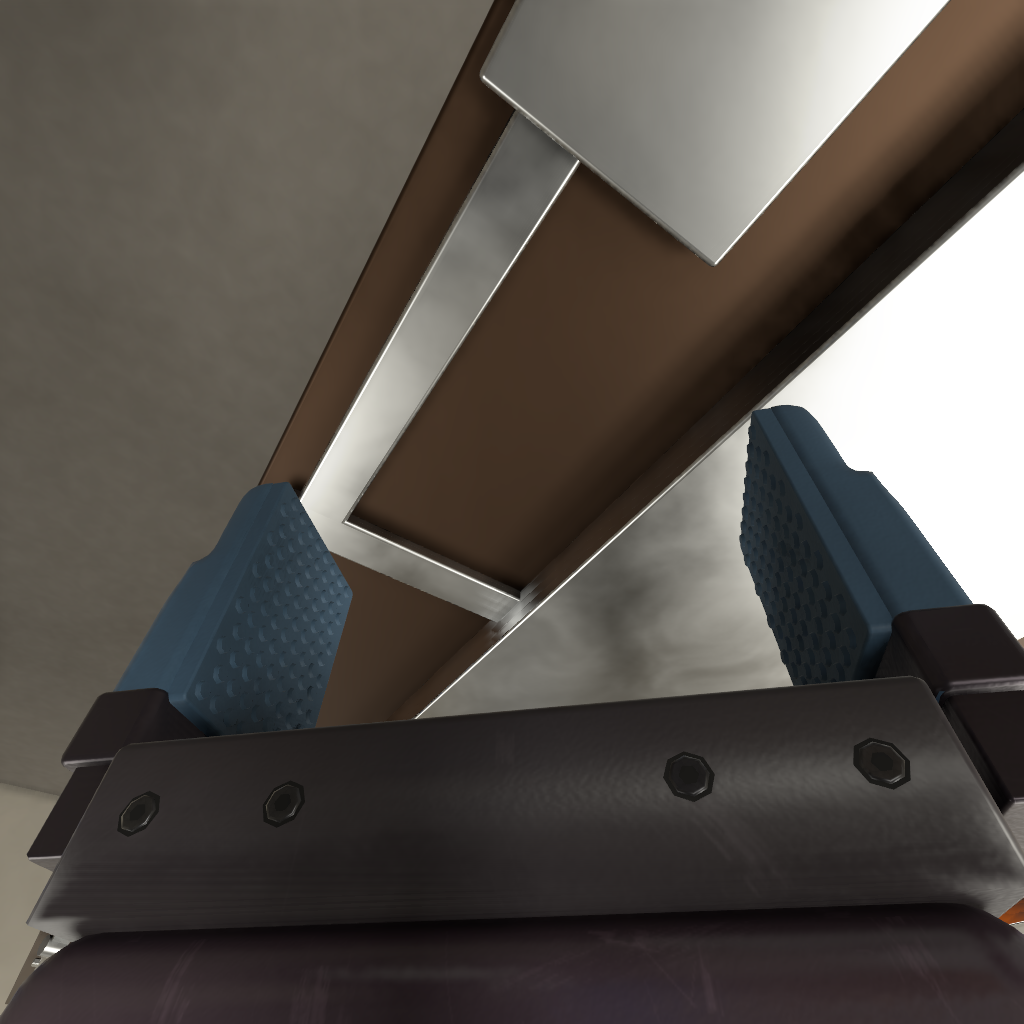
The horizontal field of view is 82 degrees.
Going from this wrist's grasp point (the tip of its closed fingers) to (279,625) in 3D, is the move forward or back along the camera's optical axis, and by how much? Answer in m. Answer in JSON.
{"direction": "back", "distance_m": 0.018}

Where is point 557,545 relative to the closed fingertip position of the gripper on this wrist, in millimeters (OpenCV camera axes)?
(20, 16, 162)

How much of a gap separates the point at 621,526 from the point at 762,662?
132 millimetres

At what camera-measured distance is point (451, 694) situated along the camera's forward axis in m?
0.35

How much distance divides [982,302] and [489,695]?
287mm

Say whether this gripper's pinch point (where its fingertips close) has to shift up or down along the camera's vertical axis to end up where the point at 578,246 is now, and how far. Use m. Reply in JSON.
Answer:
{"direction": "up", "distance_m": 0.090}

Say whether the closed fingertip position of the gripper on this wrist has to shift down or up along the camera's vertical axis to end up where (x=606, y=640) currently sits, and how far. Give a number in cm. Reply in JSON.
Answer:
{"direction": "down", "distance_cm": 6.7}

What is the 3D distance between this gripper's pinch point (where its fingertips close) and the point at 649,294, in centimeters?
12.0

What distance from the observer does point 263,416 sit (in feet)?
4.09

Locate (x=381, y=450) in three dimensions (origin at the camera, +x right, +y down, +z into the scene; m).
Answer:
(-0.055, -0.026, 0.247)

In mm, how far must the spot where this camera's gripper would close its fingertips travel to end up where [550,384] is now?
115

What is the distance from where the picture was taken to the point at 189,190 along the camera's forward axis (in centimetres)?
96.0

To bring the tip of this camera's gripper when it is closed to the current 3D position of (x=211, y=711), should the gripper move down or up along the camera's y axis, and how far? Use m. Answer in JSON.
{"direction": "down", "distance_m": 0.031}

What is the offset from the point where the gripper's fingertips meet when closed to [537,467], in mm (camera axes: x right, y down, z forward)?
(9, -20, 130)

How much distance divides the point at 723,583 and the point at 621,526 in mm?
62

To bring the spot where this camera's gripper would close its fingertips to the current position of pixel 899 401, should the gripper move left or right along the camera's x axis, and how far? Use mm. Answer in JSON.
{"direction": "right", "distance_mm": 137}

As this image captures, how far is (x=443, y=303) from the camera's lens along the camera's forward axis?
0.671ft

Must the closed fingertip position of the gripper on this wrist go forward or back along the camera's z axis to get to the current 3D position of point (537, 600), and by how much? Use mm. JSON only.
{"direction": "forward", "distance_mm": 162}

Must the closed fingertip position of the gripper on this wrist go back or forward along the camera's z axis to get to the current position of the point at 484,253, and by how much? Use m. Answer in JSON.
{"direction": "forward", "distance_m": 0.062}

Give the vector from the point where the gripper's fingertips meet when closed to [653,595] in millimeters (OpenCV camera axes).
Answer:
(66, 40, 153)
